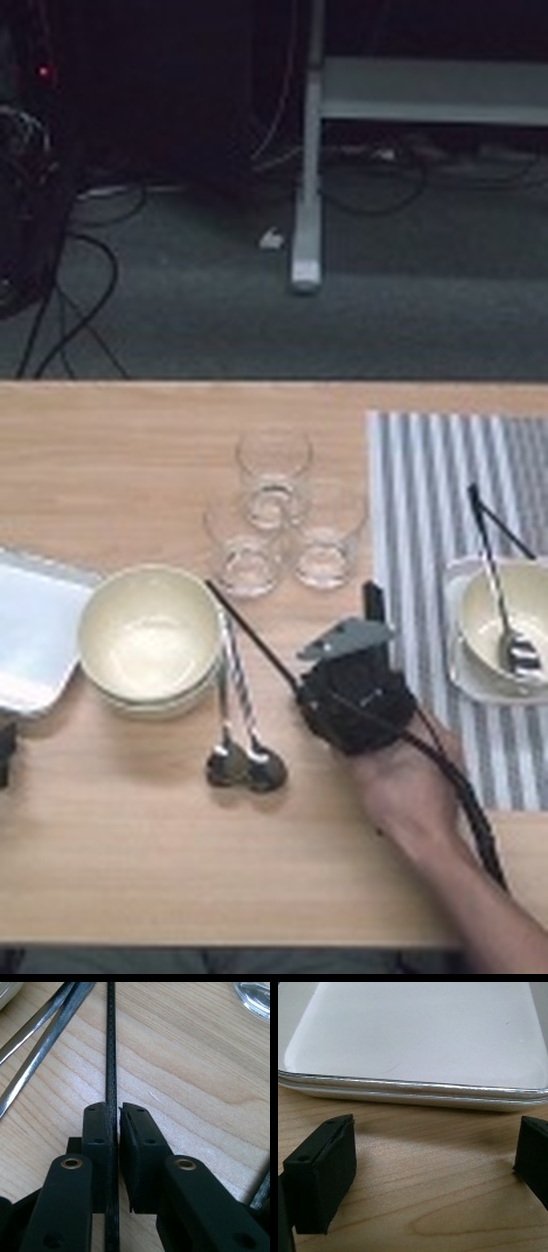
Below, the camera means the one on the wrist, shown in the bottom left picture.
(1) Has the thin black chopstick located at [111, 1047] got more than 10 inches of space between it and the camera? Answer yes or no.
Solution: No.
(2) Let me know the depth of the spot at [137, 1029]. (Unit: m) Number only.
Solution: 0.140
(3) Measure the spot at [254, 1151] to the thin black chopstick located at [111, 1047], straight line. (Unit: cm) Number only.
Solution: 8.3
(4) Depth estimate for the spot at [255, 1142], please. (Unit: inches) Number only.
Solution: 4.8
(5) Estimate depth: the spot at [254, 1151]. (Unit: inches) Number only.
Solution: 4.8
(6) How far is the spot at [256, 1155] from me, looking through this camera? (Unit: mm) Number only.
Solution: 120
